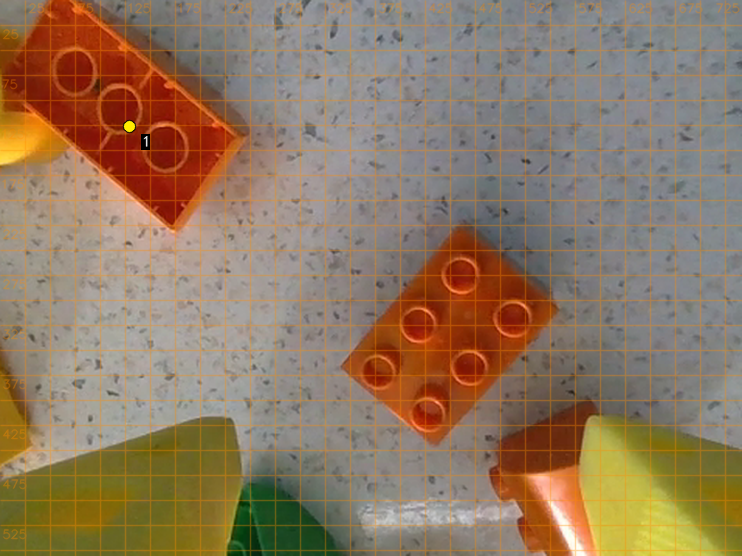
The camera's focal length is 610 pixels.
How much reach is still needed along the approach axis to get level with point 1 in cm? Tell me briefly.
Roughly 8.4 centimeters ahead of the tips.
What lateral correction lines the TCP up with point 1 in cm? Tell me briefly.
Around 7.3 centimeters to the left.
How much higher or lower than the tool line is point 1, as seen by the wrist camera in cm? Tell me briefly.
2.5 centimeters up.
